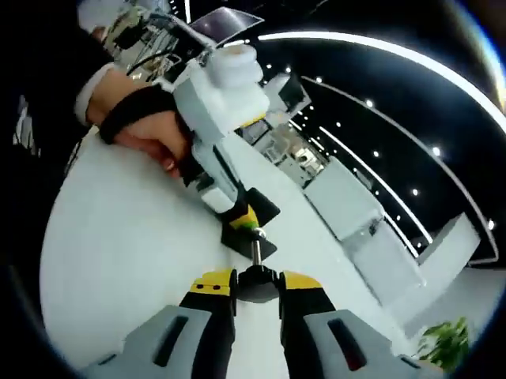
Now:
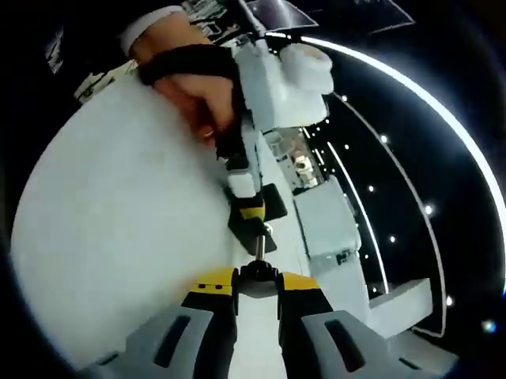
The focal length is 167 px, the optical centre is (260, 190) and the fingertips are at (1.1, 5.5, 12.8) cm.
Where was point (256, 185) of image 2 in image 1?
[231, 195]
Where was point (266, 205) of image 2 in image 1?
[254, 210]
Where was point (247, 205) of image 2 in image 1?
[234, 217]
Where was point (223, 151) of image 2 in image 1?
[188, 176]
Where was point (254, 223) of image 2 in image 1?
[244, 231]
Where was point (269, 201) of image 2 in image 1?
[257, 205]
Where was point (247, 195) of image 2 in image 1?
[226, 208]
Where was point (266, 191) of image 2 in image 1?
[250, 197]
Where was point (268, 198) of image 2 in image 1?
[254, 203]
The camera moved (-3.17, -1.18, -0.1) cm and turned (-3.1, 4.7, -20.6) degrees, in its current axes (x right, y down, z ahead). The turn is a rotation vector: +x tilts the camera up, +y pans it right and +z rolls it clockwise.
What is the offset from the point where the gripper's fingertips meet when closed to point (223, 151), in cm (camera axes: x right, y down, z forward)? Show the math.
In image 1: (188, 176)
Lens distortion: small
Corrected for the turn = (188, 176) rotated by (3.1, -4.7, 20.6) degrees = (182, 138)
Parallax in x = 182 − 223 = -41 px
Pixels from centre = 182 − 260 = -78 px
Depth = (focal length × move right − pixels from centre × move ahead) / parallax = (167 × (-3.17) − (-78) × (-0.1)) / (-41) = (-529.39 − 7.8) / (-41) = -537.19 / (-41) = 13.1 cm
Right of the camera = (x − centre x) × depth / focal length = (223 − 260) × 13.1 / 167 = -2.9 cm
Down from the camera = (y − centre y) × depth / focal length = (151 − 190) × 13.1 / 167 = -3.1 cm
From the fingertips = (right, down, depth) − fingertips = (-2.9, -3.1, 13.1) − (1.1, 5.5, 12.8) = (-4.0, -8.6, 0.3) cm
Between the fingers? no
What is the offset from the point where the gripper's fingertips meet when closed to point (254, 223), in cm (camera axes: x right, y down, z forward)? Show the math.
In image 1: (244, 231)
Lens distortion: small
Corrected for the turn = (244, 231) rotated by (3.1, -4.7, 20.6) degrees = (219, 212)
Parallax in x = 219 − 254 = -35 px
Pixels from centre = 219 − 260 = -41 px
Depth = (focal length × move right − pixels from centre × move ahead) / parallax = (167 × (-3.17) − (-41) × (-0.1)) / (-35) = (-529.39 − 4.1) / (-35) = -533.49 / (-35) = 15.2 cm
Right of the camera = (x − centre x) × depth / focal length = (254 − 260) × 15.2 / 167 = -0.5 cm
Down from the camera = (y − centre y) × depth / focal length = (223 − 190) × 15.2 / 167 = 3.0 cm
From the fingertips = (right, down, depth) − fingertips = (-0.5, 3.0, 15.2) − (1.1, 5.5, 12.8) = (-1.6, -2.5, 2.4) cm
Between the fingers? no
